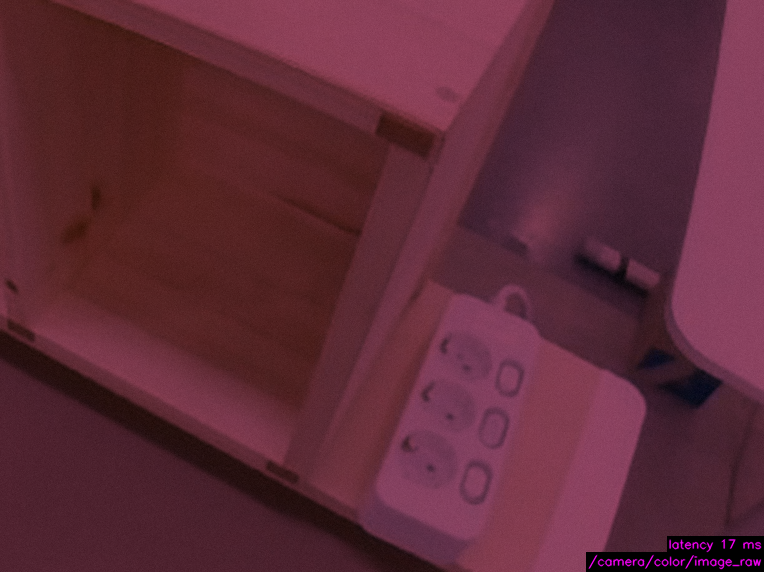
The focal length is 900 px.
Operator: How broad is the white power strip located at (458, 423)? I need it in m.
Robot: 0.069 m.
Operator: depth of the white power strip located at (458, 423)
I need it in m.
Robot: 0.543 m.
